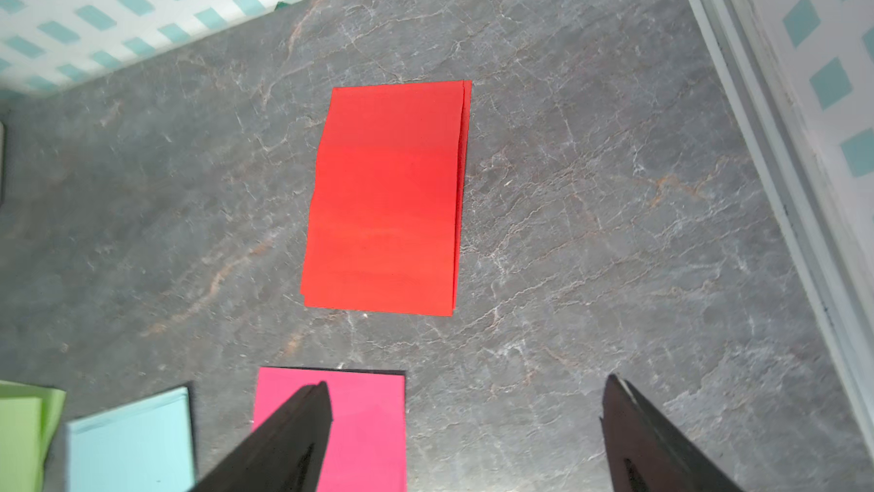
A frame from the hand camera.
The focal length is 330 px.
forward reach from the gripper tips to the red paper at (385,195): 24 centimeters
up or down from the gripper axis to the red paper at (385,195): Down
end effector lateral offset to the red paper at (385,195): Left 8 centimeters
